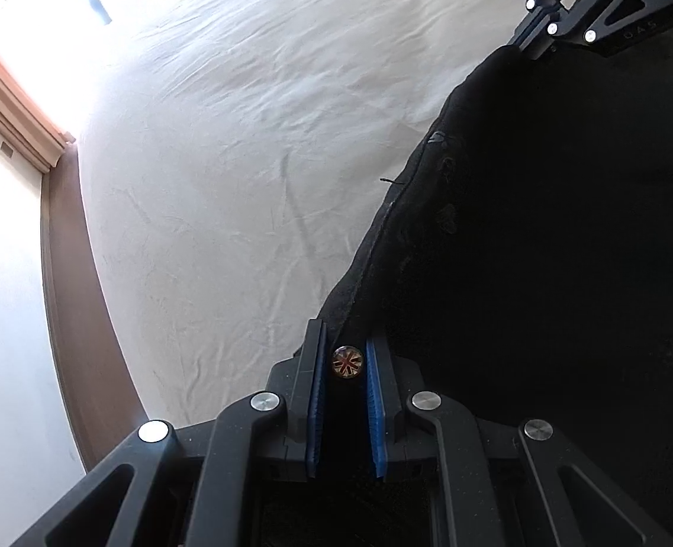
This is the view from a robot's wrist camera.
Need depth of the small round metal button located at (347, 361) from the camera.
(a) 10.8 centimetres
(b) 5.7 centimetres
(a)
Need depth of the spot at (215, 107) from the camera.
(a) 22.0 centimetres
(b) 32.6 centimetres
(b)
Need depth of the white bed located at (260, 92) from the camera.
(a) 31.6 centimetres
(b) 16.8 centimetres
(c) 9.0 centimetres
(a)
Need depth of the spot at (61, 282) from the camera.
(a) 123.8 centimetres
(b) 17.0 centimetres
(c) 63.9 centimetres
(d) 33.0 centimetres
(a)
